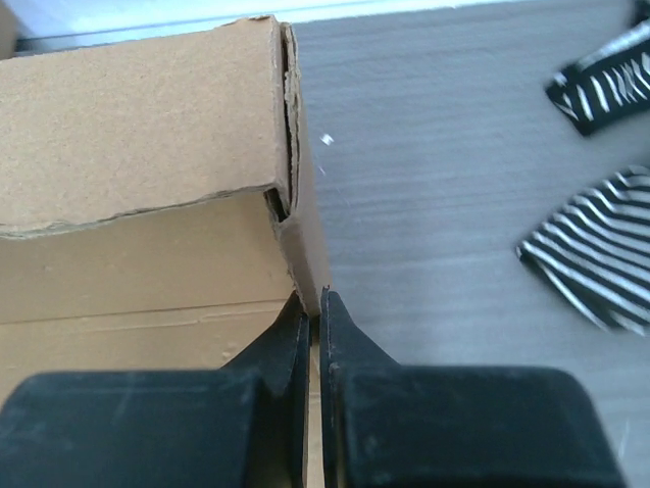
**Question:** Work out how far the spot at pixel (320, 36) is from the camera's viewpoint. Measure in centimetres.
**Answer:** Approx. 31.0 cm.

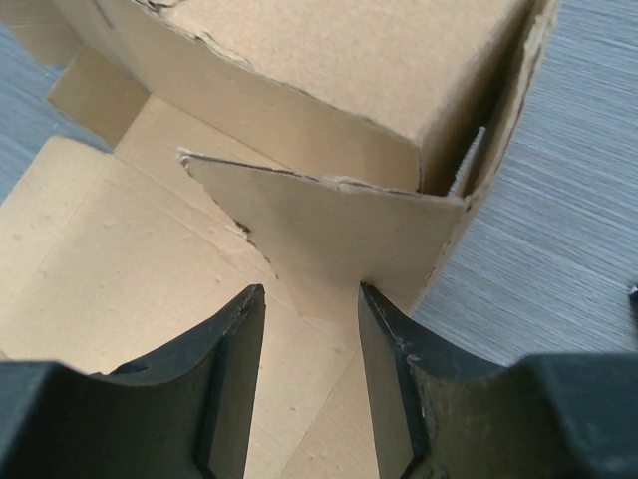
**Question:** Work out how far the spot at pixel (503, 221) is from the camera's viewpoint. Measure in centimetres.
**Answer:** Approx. 24.3 cm.

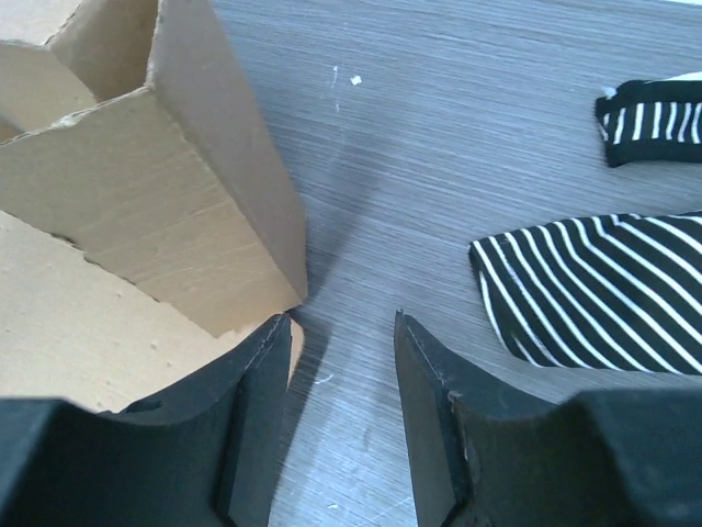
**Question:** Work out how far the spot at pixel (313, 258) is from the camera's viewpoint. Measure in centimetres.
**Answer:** Approx. 28.7 cm.

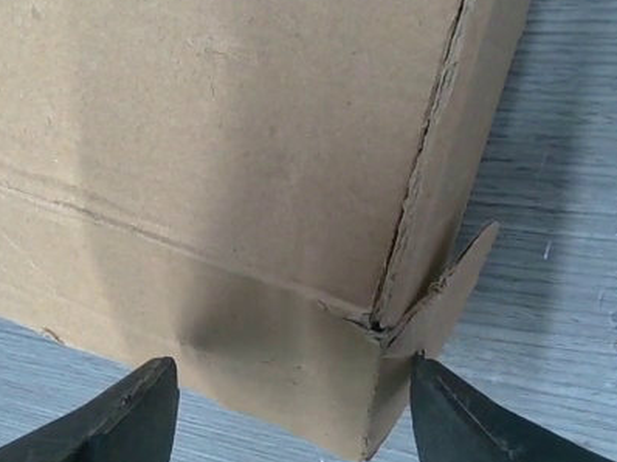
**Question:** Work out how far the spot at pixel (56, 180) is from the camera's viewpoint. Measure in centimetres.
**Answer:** Approx. 14.0 cm.

